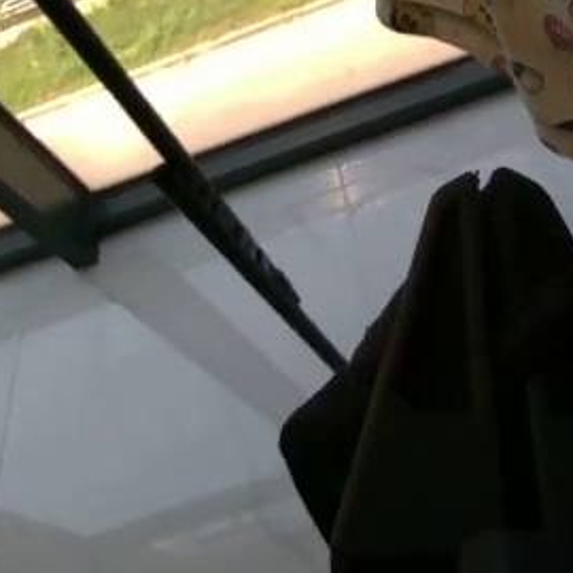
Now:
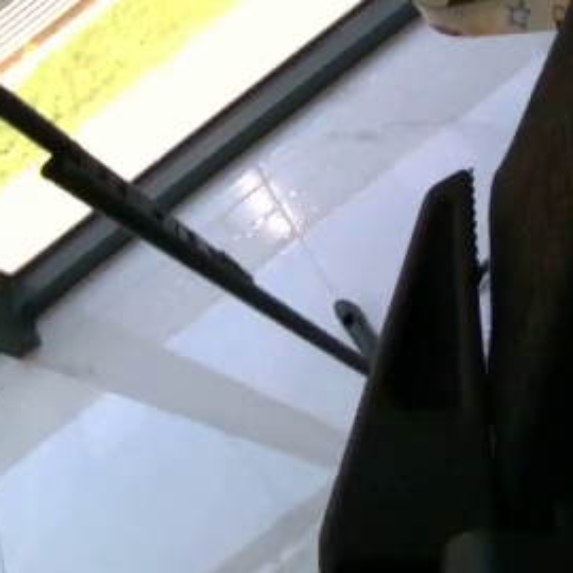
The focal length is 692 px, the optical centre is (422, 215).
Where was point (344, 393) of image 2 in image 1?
hidden
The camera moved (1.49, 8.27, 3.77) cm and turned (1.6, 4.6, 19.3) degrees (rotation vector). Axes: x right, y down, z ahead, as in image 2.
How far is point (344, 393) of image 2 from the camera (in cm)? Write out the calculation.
In image 1: hidden, so can't triangulate
Estimated depth ~ 126.1 cm
